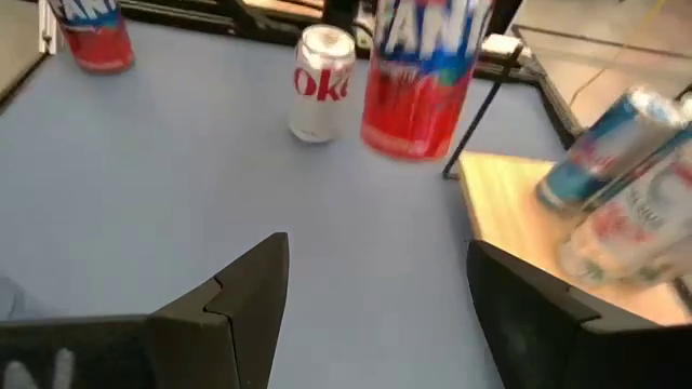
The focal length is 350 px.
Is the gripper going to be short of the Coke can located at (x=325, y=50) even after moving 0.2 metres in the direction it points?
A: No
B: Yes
B
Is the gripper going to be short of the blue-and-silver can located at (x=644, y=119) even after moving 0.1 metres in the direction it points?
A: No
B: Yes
B
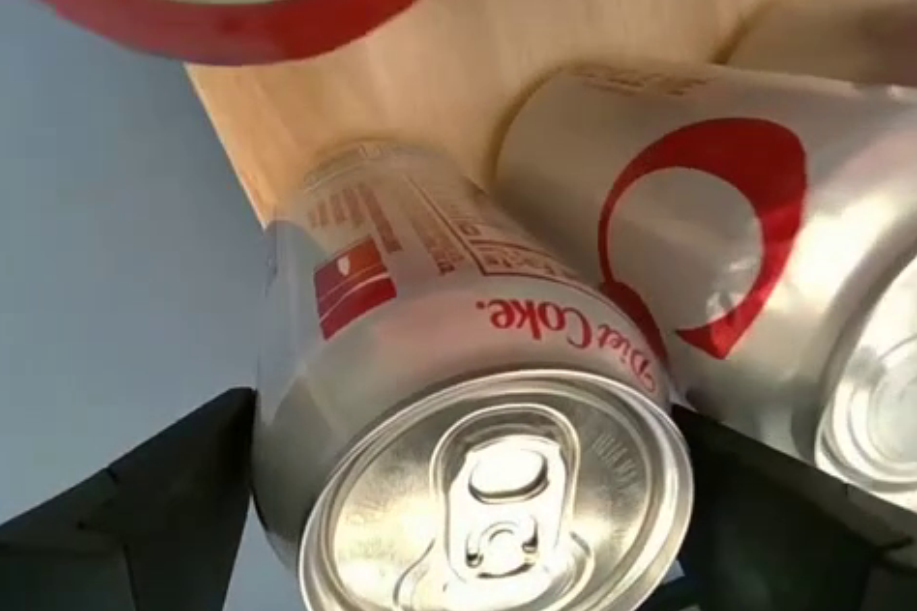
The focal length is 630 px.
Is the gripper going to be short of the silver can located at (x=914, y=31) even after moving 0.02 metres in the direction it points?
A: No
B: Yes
B
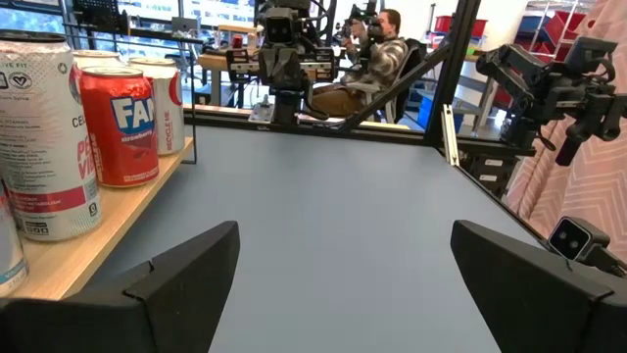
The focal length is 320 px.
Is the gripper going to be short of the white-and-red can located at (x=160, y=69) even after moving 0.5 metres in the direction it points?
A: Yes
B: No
B
